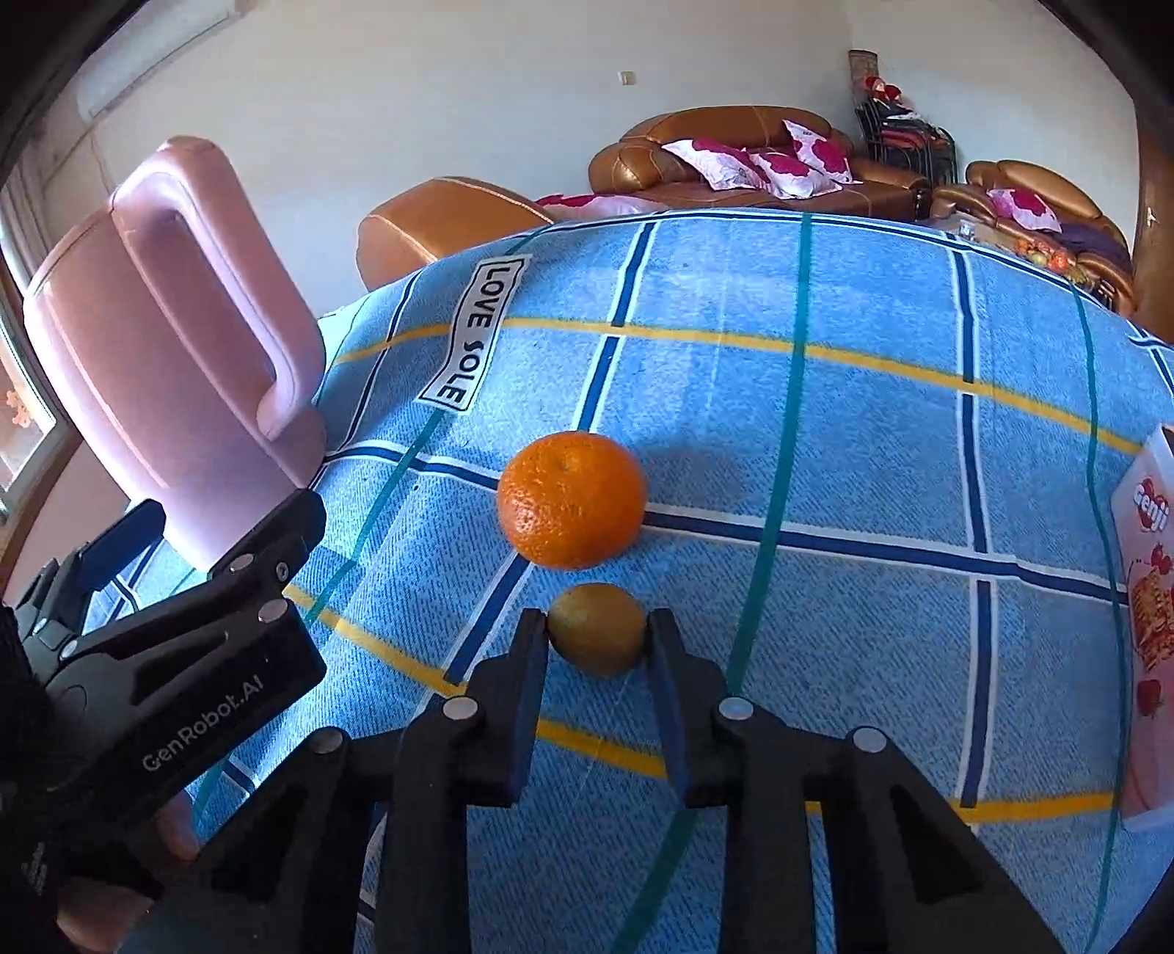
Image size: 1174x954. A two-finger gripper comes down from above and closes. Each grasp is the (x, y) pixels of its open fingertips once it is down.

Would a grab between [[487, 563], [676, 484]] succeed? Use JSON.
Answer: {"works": true}

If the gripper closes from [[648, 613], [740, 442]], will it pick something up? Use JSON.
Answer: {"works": false, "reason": "misses"}

